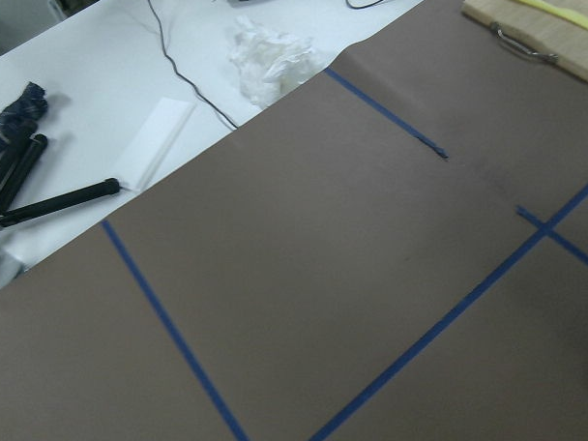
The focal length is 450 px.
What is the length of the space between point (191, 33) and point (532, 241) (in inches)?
31.38

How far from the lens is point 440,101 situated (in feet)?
2.111

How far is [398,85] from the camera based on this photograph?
2.198ft

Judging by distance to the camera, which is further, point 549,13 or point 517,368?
point 549,13

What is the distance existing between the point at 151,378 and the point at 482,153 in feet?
1.610

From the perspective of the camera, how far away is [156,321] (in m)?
0.531

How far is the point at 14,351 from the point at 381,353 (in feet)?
1.422

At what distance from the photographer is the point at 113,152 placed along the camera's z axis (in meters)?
0.826

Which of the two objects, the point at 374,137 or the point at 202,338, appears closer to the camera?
the point at 202,338

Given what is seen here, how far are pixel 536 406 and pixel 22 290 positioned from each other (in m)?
0.609

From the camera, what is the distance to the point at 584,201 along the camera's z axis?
0.532 m

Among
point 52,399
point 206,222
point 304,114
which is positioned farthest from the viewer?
point 304,114

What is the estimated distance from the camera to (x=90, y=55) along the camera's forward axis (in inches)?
38.81

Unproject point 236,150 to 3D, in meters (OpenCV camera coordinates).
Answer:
(-0.083, -0.101, 0.650)

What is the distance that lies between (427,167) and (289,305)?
10.05 inches

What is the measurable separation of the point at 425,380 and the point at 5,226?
2.295ft

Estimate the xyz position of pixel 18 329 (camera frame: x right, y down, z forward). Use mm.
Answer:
(-339, 134, 551)

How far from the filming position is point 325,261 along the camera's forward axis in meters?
0.540

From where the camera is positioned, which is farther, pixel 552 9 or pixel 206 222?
pixel 552 9

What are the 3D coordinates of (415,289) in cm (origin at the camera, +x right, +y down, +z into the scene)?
(13.7, 7.8, 50.6)

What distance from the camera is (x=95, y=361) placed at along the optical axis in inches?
20.30

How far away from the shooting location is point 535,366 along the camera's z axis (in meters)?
0.448

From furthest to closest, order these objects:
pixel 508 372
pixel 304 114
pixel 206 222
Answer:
pixel 304 114, pixel 206 222, pixel 508 372
